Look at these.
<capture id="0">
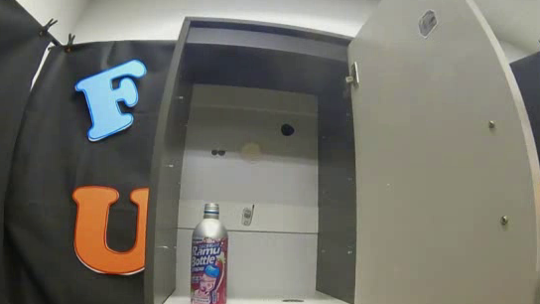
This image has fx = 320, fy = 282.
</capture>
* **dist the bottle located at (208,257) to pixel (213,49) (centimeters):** 45.8
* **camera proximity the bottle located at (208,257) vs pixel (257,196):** bottle located at (208,257)
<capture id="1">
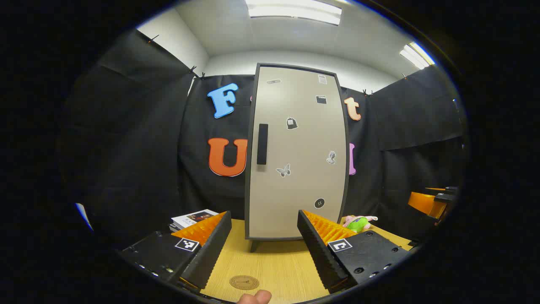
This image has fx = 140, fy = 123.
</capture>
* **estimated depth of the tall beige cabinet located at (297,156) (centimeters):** 44.2
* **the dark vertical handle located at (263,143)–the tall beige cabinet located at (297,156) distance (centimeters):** 12.3
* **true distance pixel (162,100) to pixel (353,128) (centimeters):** 151.8
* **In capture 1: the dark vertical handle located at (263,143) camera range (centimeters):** 43.2
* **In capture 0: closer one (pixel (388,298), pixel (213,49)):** pixel (388,298)
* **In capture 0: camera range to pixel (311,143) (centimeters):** 84.4
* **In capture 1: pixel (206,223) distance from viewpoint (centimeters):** 11.1
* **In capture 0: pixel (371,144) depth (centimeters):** 52.3
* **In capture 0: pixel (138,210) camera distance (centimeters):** 87.8
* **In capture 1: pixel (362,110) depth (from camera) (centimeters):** 100.3
